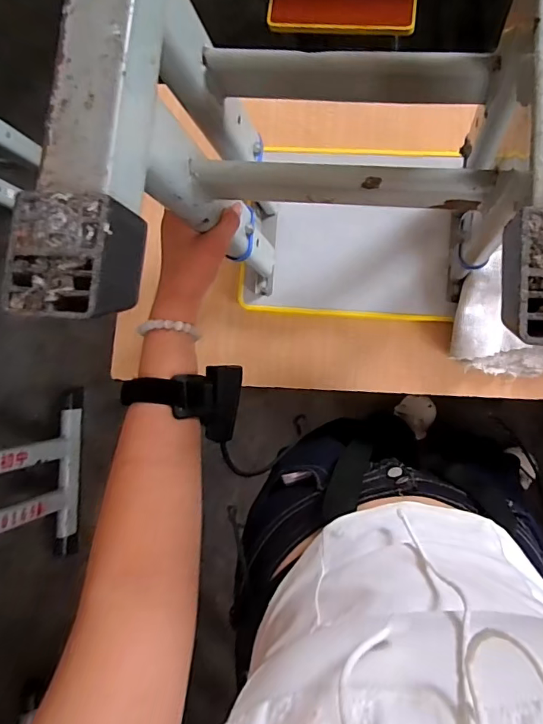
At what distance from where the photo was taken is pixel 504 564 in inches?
13.62

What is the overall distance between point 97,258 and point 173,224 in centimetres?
20.1

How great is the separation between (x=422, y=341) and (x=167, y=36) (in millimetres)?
455

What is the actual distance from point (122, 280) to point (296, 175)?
0.532 feet

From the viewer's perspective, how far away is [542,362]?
1.791 feet

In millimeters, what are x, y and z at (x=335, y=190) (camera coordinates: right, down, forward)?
(54, -139, 345)

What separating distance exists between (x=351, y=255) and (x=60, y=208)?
0.439 meters

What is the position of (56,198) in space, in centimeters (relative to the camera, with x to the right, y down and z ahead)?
(-10.5, -8.6, 24.6)

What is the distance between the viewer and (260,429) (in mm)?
1318

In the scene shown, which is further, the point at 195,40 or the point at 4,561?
the point at 4,561

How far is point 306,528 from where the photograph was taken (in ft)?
1.420

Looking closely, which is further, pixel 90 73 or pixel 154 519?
pixel 154 519

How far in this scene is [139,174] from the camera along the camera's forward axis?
0.273 m

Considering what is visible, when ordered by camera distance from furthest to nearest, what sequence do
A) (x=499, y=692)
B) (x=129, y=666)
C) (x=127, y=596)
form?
1. (x=127, y=596)
2. (x=129, y=666)
3. (x=499, y=692)

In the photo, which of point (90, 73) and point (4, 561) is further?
point (4, 561)

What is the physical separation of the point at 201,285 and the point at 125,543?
0.210m

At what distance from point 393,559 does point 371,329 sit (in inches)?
13.53

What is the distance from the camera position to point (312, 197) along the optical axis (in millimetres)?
353

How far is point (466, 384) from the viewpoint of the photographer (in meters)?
0.586

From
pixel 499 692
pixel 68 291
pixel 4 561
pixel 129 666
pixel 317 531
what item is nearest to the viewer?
pixel 499 692

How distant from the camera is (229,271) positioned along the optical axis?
65.1cm

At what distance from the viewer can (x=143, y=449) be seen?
0.379 metres

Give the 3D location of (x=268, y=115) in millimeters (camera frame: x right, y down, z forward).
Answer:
(1, -373, 654)
